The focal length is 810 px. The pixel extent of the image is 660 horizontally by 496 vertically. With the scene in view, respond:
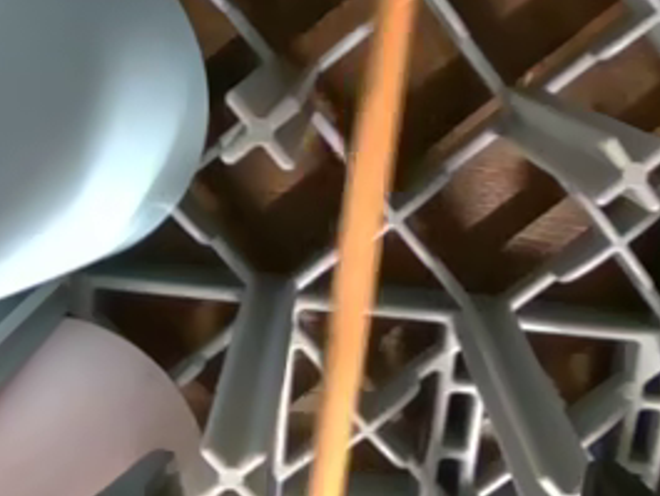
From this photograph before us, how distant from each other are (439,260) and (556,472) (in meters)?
0.09

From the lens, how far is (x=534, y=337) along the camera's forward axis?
8.37 inches

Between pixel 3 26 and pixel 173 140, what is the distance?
0.05m

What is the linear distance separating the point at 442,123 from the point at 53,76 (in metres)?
0.10

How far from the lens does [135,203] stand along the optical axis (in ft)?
0.50

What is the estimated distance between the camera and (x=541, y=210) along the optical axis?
20.8 cm

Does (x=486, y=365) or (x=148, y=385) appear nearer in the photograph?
(x=486, y=365)

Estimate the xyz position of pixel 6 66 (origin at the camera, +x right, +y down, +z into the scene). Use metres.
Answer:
(-0.044, -0.025, 0.112)

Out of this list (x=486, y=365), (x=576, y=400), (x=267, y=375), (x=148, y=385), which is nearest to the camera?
(x=267, y=375)

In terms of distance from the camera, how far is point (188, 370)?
0.21m

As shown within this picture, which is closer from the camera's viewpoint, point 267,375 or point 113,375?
point 267,375

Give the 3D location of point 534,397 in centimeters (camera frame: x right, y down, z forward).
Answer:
(3.9, 2.8, 15.4)

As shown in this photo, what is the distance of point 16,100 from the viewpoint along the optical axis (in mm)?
113

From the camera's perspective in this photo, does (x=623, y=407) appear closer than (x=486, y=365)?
No

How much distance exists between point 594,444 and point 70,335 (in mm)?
134

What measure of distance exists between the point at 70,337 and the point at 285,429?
0.193 ft

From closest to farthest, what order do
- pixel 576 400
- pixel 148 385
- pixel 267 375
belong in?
1. pixel 267 375
2. pixel 148 385
3. pixel 576 400

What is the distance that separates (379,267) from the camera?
0.21m

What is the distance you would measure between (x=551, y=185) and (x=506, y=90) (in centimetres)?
3.3

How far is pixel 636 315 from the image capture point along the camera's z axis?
20.4 cm

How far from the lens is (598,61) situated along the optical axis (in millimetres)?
194

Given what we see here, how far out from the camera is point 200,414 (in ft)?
0.70

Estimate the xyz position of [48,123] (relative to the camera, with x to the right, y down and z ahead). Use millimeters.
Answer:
(-41, -18, 120)
